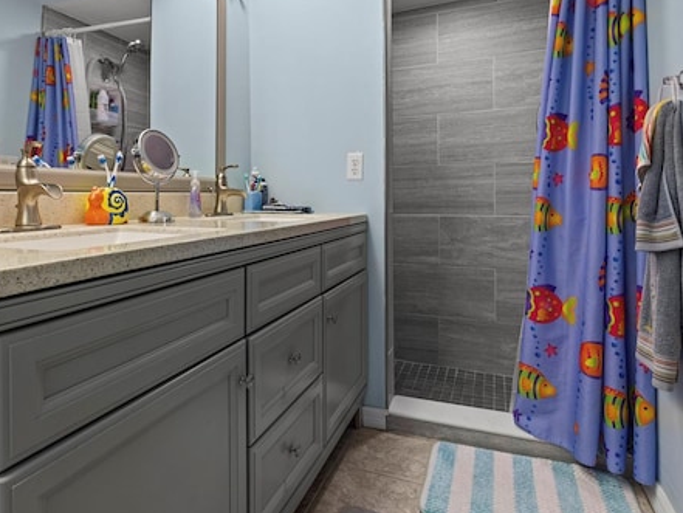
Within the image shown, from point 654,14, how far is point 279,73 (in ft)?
4.62

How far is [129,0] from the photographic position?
1.66 meters

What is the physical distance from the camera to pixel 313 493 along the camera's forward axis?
172 cm

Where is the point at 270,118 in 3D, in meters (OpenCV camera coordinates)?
(-0.34, -0.64, 2.38)

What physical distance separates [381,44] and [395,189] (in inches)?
43.4

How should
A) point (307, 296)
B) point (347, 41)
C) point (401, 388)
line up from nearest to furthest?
point (307, 296)
point (347, 41)
point (401, 388)

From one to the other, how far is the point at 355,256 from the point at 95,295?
142 cm

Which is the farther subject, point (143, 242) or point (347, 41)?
point (347, 41)

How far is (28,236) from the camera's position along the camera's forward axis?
1.14m

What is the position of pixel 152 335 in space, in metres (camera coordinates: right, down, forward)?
(-0.32, 0.13, 0.83)

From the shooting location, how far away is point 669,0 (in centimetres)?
164

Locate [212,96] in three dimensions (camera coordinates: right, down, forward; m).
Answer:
(-0.54, -0.67, 2.13)

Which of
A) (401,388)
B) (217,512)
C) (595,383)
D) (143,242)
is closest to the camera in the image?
(143,242)

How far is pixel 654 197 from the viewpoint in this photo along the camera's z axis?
1.48m

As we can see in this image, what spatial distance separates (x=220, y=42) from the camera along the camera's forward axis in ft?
7.07

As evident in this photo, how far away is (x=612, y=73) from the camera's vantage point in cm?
184

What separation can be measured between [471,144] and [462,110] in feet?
0.65

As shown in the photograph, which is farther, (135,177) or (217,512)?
(135,177)

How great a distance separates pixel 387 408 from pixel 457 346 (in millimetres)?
946

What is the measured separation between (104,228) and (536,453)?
1.77 m

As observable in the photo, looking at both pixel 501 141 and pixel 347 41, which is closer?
pixel 347 41

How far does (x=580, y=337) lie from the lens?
1.94 m

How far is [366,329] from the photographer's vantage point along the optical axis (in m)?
2.22
